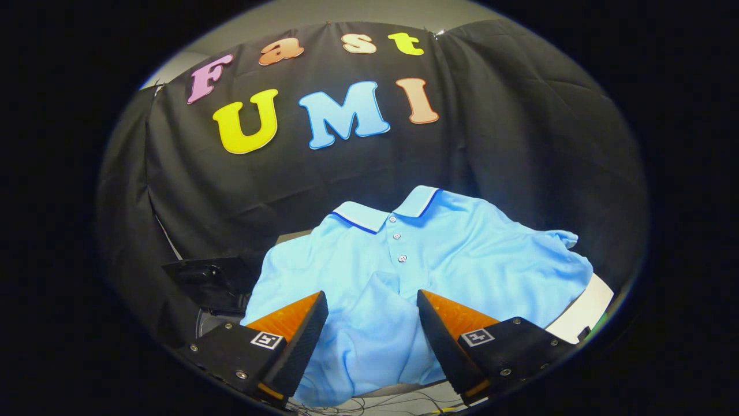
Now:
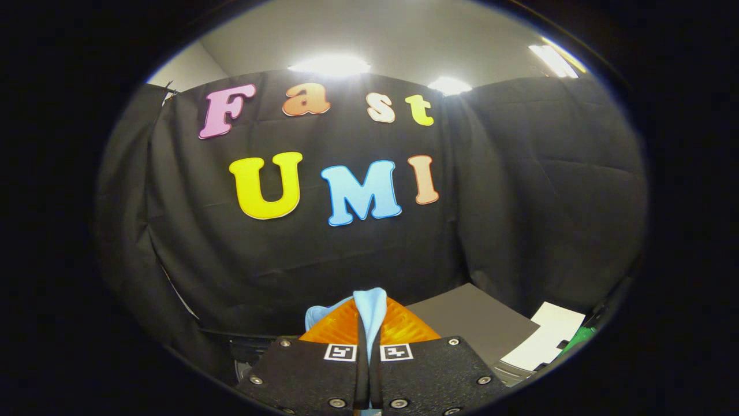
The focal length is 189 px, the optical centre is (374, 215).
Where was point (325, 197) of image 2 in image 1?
[304, 122]
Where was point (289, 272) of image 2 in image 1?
[273, 205]
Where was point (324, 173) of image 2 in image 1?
[302, 101]
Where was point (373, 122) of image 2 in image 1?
[351, 54]
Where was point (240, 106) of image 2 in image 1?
[220, 71]
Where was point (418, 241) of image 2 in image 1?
[418, 166]
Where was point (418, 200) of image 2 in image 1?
[412, 119]
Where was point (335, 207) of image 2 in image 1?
[315, 130]
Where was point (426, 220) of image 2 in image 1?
[424, 140]
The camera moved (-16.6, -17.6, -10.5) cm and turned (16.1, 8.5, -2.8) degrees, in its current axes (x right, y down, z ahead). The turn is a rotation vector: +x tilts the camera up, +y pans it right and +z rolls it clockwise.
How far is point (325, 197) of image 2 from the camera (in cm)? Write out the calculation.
In image 1: (304, 122)
Lens distortion: too large to triangulate
Estimated depth ≈ 83.7 cm
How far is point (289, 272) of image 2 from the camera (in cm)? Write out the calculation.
In image 1: (273, 205)
Lens distortion: too large to triangulate
Estimated depth ≈ 77.7 cm
